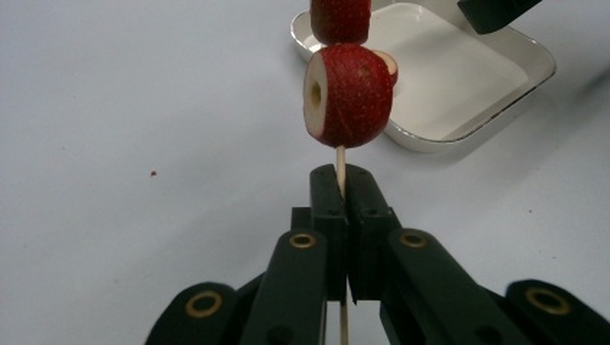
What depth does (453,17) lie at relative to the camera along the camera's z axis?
263mm

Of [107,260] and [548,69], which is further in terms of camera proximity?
[548,69]

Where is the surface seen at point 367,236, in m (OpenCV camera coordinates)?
(0.015, 0.015, 0.075)

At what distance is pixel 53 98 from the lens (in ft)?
0.65

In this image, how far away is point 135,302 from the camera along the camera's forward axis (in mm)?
134

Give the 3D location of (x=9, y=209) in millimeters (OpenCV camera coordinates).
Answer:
(-147, 18, 154)

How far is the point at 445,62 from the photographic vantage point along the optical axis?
236 mm

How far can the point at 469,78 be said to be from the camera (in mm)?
227

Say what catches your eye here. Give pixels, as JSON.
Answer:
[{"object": "thin wooden skewer", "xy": [341, 158]}]

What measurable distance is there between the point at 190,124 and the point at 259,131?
0.140 feet

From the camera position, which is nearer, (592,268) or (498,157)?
(592,268)

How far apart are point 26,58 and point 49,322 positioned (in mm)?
190

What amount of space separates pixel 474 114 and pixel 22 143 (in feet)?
0.91

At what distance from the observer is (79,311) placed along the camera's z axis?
5.15 inches

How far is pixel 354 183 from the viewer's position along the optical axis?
0.09 m

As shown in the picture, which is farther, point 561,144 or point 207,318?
point 561,144

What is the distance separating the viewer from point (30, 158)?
171mm
